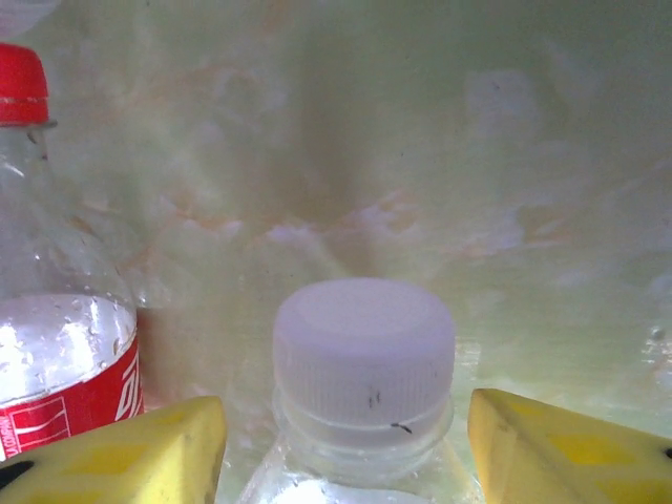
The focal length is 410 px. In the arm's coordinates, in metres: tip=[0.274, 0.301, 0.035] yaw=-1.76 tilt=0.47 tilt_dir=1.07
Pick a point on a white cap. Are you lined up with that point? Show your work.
White cap: pixel (363, 352)
Going straight down, the gripper lands at: (346, 412)
Gap right in the image: about 0.011 m
Gap up in the image: about 0.027 m
Image right, in the arm's axes = (cos(yaw), sin(yaw)) = (cos(-1.76), sin(-1.76)) = (-0.188, -0.982)
Image up, in the arm's axes = (-sin(yaw), cos(yaw)) = (0.982, -0.188)
Move = gap right * image right + gap up * image up = 0.011 * (-0.188, -0.982) + 0.027 * (0.982, -0.188) = (0.024, -0.016) m
Target = tip + move = (0.274, 0.301) + (0.024, -0.016) = (0.298, 0.285) m
Length of the move = sqrt(0.024^2 + (-0.016)^2) = 0.029 m
Lined up (within 0.02 m)? 0.029 >= 0.02, so no
